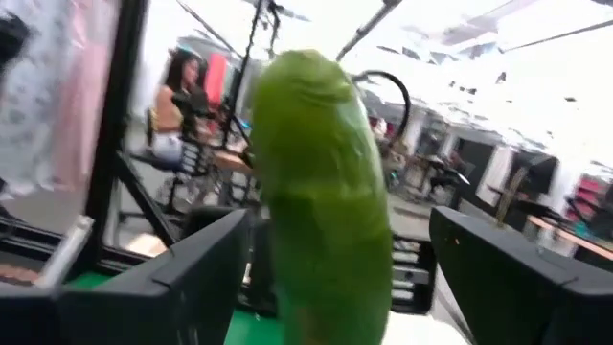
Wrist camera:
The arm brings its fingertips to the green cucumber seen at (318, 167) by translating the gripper 6 millimeters to the left, 26 millimeters up and 13 millimeters back.
